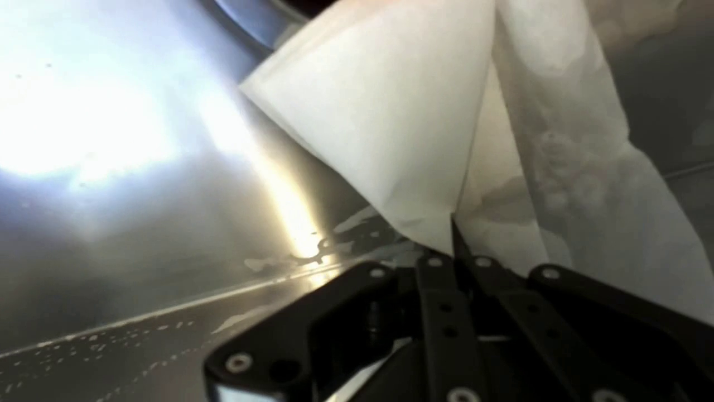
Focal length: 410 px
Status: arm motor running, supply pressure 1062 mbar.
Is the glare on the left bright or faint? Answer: Bright
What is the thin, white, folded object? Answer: It looks like a paper towel.
Would pixel 229,258 be farther from the viewpoint than pixel 210,144? Answer: yes
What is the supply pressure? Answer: The supply pressure is 1062 mbar.
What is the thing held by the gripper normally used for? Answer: Wiping up spills
